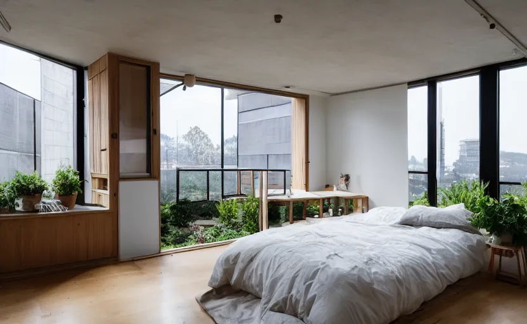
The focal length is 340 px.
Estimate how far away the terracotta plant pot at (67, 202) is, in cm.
390.4
